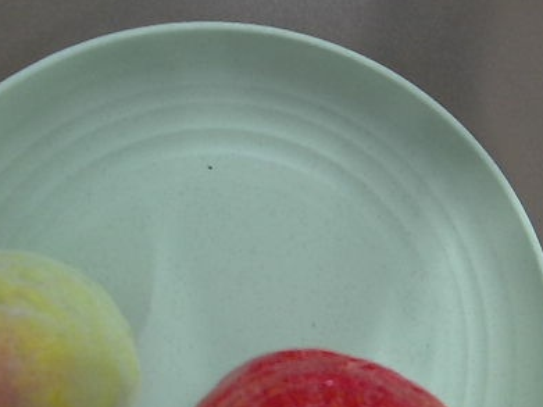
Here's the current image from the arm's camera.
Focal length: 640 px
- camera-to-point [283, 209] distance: 0.23 m
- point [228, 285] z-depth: 0.22 m
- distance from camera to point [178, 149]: 0.22 m
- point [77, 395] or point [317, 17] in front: point [77, 395]
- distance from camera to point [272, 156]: 0.22 m
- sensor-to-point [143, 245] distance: 0.22 m
